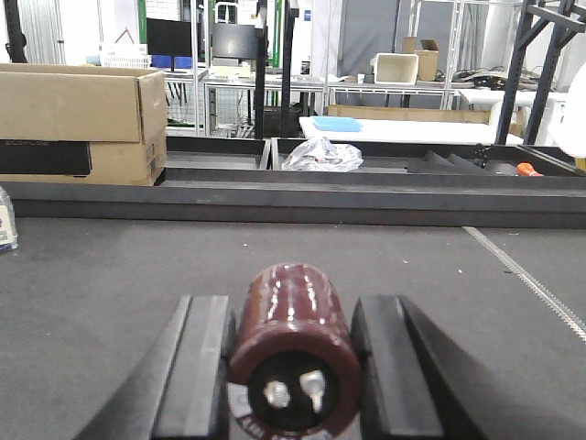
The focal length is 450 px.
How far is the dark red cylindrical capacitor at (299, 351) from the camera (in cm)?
9.3
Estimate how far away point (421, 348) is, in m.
0.091
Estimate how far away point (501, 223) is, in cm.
99.2
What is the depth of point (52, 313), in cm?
63.9
